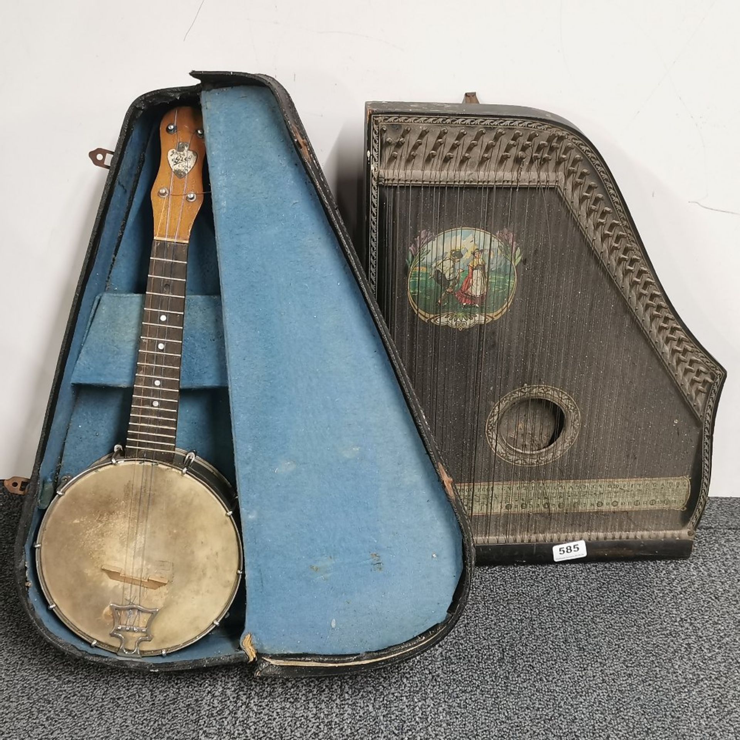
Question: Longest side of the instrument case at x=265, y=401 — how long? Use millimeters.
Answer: It's about 572 mm long.

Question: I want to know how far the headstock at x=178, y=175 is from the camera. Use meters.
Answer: About 0.864 m.

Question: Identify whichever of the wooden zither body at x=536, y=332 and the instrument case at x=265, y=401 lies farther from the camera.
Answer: The wooden zither body.

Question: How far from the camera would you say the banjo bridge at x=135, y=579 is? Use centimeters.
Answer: 87.6 cm or so.

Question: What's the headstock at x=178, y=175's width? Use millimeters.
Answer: It measures about 42 mm.

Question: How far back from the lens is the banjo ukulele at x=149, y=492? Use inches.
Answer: Maybe 34.3 in.

